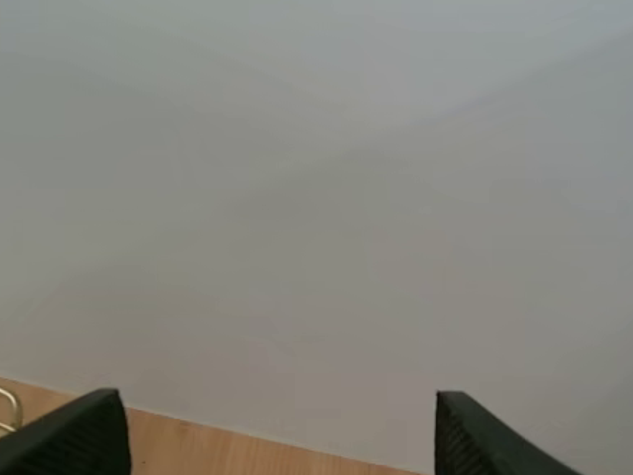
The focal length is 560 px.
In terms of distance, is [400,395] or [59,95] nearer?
[59,95]

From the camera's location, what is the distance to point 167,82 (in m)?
0.411

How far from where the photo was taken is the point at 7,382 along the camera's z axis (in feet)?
1.828

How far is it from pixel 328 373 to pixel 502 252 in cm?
19.1

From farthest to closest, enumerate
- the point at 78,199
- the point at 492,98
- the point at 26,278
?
the point at 26,278 → the point at 78,199 → the point at 492,98

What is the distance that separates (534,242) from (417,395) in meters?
0.179

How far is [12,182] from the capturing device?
46.4cm

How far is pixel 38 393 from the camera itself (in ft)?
1.807

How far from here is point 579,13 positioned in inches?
13.99

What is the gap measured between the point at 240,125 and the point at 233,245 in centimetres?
10.0

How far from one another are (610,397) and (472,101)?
0.300 meters

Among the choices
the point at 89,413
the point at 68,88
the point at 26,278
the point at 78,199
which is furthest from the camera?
the point at 26,278

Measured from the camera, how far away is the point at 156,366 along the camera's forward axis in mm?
529

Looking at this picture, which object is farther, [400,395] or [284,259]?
[400,395]

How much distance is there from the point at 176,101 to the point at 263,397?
0.281m

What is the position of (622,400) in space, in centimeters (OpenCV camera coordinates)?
(27.5, 14.7, 48.0)

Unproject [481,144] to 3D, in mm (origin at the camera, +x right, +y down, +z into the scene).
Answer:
(119, -67, 401)

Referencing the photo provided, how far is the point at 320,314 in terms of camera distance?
1.580 feet

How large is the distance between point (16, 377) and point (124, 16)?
0.374m

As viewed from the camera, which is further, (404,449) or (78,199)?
(404,449)

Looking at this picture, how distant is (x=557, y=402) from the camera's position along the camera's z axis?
490 millimetres

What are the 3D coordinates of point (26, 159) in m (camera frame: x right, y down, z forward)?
(-0.229, -0.062, 0.454)

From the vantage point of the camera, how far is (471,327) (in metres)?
0.468
